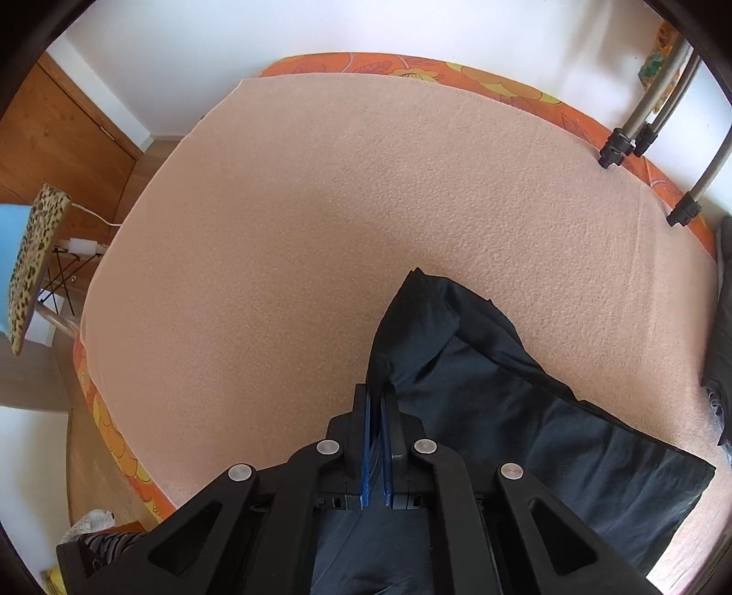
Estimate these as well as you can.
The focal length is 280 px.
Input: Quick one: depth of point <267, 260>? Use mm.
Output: approx. 210 millimeters
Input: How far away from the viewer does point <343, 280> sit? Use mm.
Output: approx. 194 millimeters
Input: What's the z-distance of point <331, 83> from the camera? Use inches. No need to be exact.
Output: approx. 10 inches
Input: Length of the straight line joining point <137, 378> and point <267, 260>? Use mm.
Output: approx. 187 millimeters
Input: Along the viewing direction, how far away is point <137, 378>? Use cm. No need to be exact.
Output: approx. 21 centimeters
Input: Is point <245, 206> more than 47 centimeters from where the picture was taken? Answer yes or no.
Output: no
